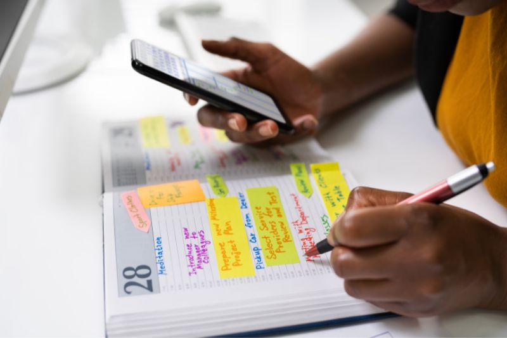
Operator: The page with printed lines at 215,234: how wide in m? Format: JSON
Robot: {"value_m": 0.140}
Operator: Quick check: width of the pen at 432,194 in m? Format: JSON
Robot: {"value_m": 0.011}
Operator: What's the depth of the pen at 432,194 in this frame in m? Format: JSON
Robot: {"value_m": 0.546}
